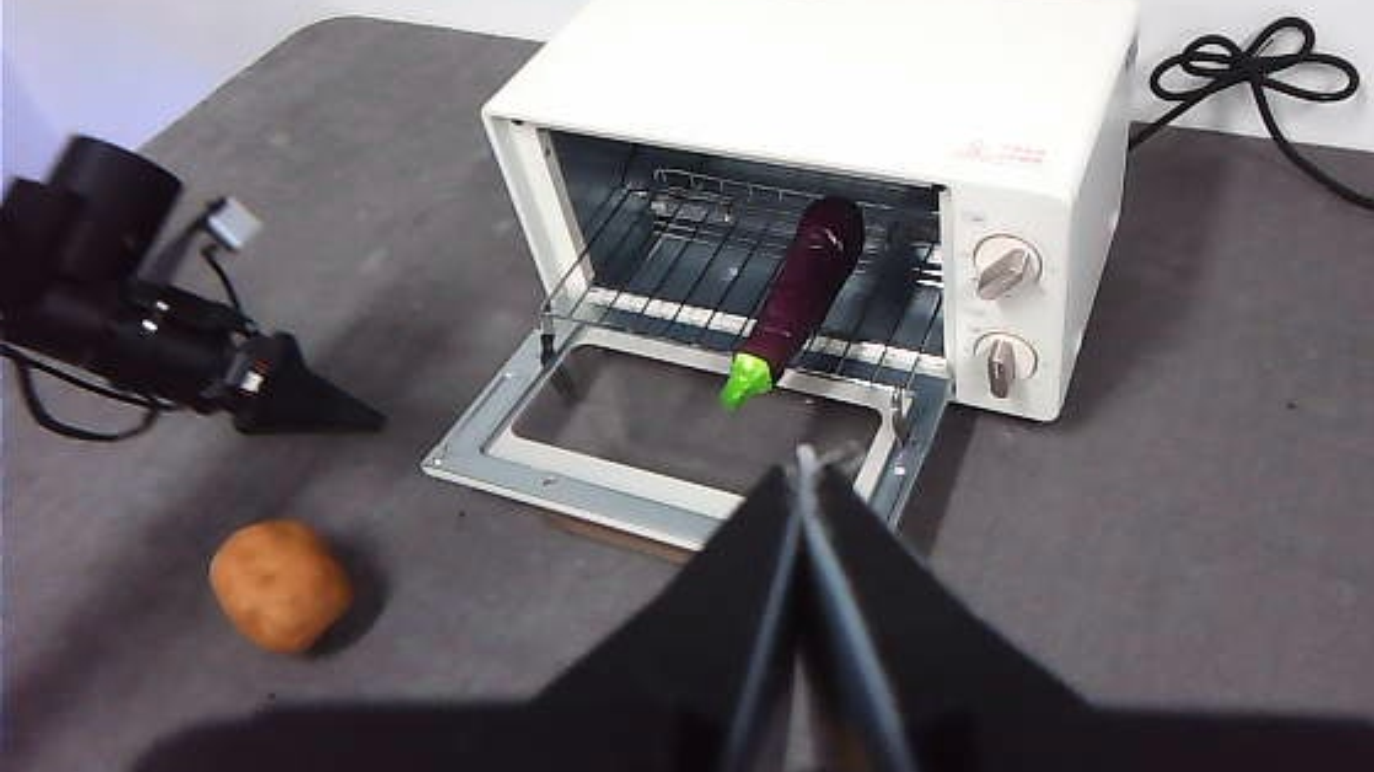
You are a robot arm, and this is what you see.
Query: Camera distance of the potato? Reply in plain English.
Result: The potato sits about 24.1 inches away.
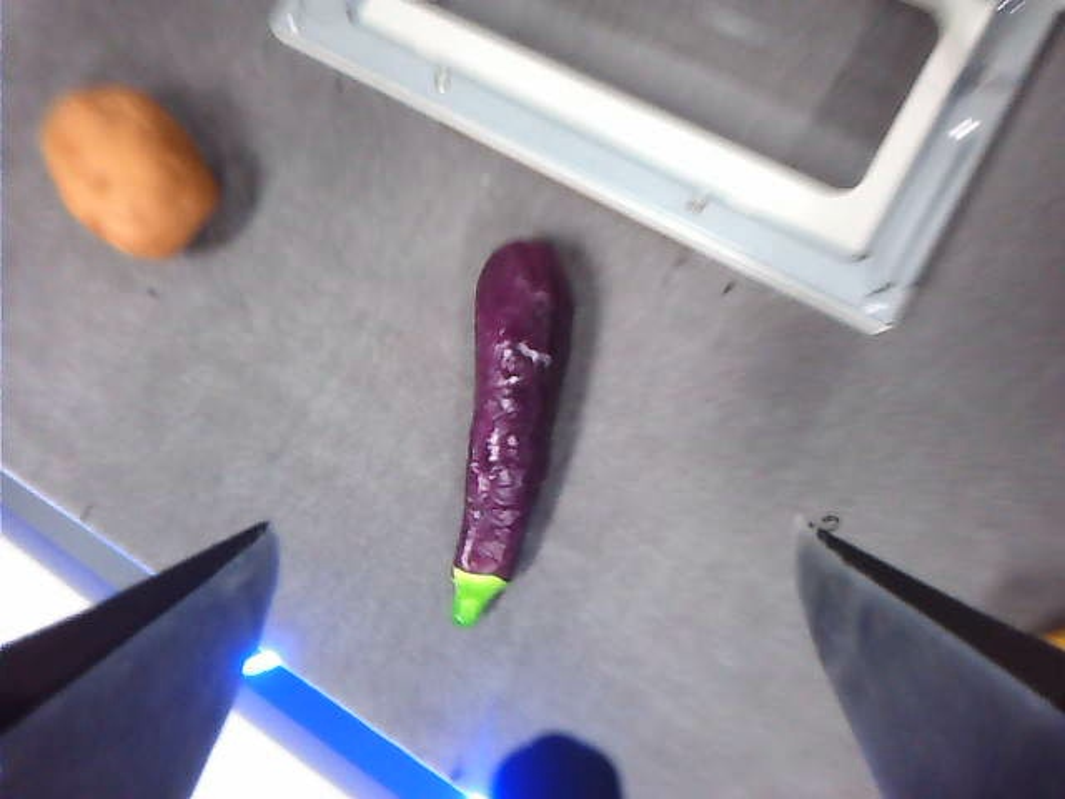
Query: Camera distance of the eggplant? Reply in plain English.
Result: The eggplant sits about 12.3 inches away.
